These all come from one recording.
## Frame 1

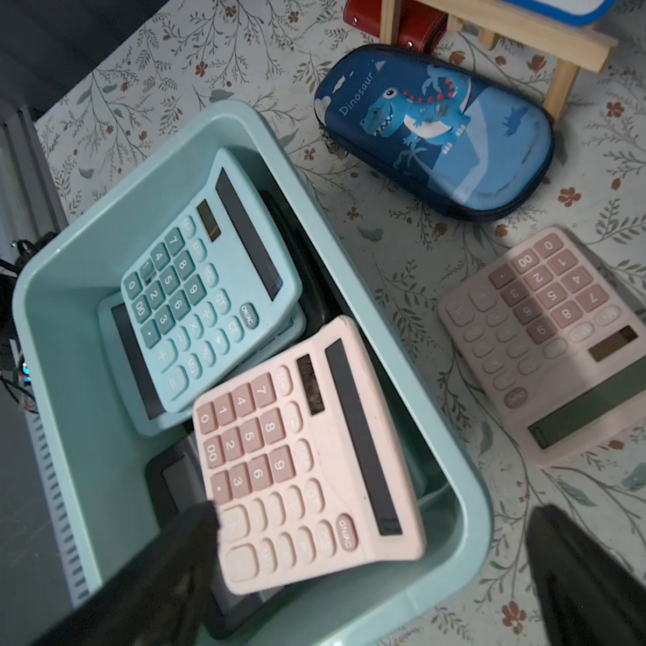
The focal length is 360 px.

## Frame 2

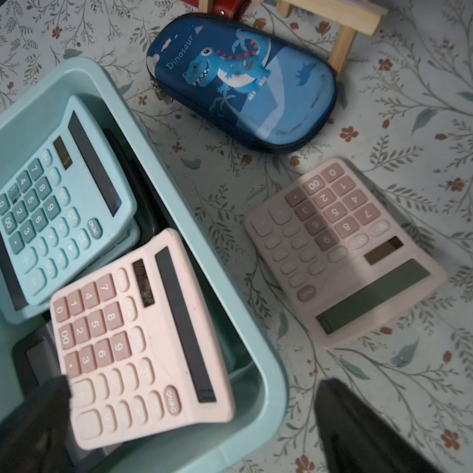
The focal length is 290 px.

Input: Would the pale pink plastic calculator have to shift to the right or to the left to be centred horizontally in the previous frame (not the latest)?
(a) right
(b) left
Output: (b)
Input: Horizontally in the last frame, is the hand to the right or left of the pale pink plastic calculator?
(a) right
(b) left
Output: (b)
